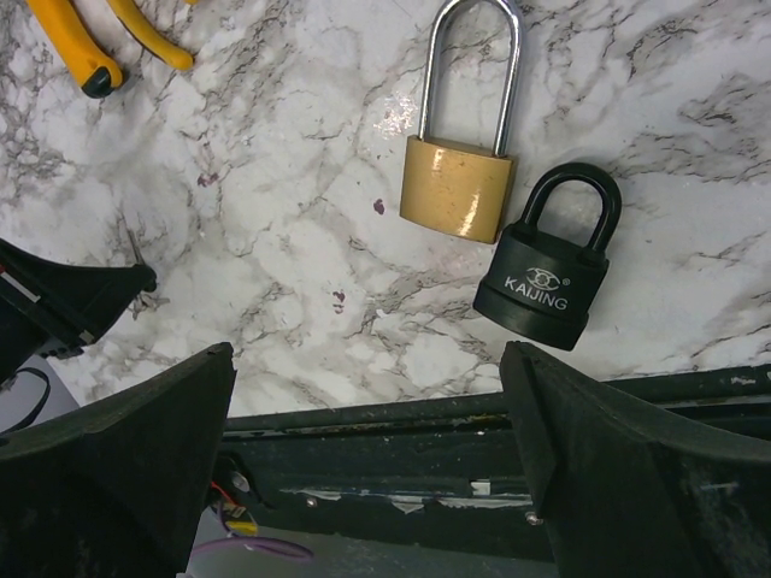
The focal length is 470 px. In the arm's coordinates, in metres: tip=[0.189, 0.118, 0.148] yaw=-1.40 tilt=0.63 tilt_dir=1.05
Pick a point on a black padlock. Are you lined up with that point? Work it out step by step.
Black padlock: at (545, 283)
Going straight down, the gripper lands at: (493, 233)
Error right in the image: about 0.030 m
Error up in the image: about -0.017 m
Image right, in the arm's axes = (cos(yaw), sin(yaw)) = (cos(-1.40), sin(-1.40)) = (0.170, -0.985)
Image up, in the arm's axes = (-sin(yaw), cos(yaw)) = (0.985, 0.170)
Move = error right * image right + error up * image up = 0.030 * (0.170, -0.985) + (-0.017) * (0.985, 0.170) = (-0.012, -0.032) m
New position = tip + move = (0.189, 0.118) + (-0.012, -0.032) = (0.177, 0.086) m
Length of the move = sqrt((-0.012)^2 + (-0.032)^2) = 0.034 m
Lined up (within 0.02 m)? 0.034 >= 0.02, so no
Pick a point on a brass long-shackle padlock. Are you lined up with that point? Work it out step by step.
Brass long-shackle padlock: at (460, 187)
Going straight down, the gripper lands at: (493, 233)
Error right in the image: about -0.018 m
Error up in the image: about 0.022 m
Image right, in the arm's axes = (cos(yaw), sin(yaw)) = (cos(-1.40), sin(-1.40)) = (0.170, -0.985)
Image up, in the arm's axes = (-sin(yaw), cos(yaw)) = (0.985, 0.170)
Move = error right * image right + error up * image up = -0.018 * (0.170, -0.985) + 0.022 * (0.985, 0.170) = (0.019, 0.021) m
New position = tip + move = (0.189, 0.118) + (0.019, 0.021) = (0.208, 0.139) m
Length of the move = sqrt(0.019^2 + 0.021^2) = 0.028 m
Lined up (within 0.02 m)? 0.028 >= 0.02, so no
